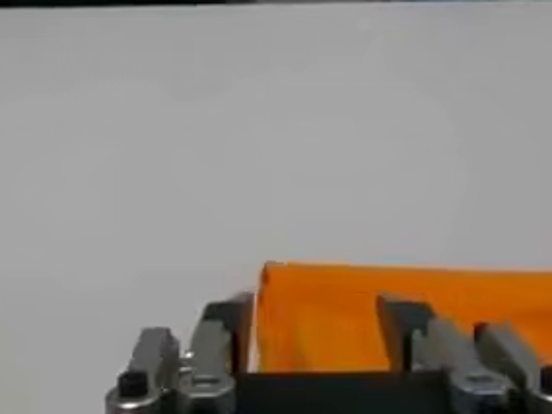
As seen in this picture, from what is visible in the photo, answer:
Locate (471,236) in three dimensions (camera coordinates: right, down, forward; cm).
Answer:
(11.1, 1.6, 36.2)

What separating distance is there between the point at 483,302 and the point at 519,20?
402mm

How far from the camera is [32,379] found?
28.3cm

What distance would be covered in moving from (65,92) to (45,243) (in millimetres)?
160

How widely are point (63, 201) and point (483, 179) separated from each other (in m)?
0.257

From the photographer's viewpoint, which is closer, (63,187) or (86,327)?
(86,327)

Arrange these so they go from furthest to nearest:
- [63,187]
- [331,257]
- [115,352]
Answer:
[63,187] → [331,257] → [115,352]

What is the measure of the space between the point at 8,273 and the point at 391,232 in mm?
205

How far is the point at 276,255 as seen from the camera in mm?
345

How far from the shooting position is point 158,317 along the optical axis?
31.1 cm

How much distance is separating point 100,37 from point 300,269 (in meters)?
0.325

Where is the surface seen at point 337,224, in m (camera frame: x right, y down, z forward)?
(0.035, 0.009, 0.367)

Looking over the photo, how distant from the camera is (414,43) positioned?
555 mm

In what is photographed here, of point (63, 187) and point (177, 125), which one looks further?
point (177, 125)

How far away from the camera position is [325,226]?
1.198 ft

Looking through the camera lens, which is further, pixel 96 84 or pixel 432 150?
pixel 96 84

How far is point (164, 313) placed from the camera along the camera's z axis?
313 millimetres

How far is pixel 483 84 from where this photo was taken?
0.502 m

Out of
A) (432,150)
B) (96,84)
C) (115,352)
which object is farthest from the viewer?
(96,84)

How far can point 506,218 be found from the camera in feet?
1.232

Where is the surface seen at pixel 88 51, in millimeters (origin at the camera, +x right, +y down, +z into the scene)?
(-152, -127, 515)

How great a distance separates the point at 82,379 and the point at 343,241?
0.495 feet

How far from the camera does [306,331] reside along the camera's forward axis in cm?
29.2
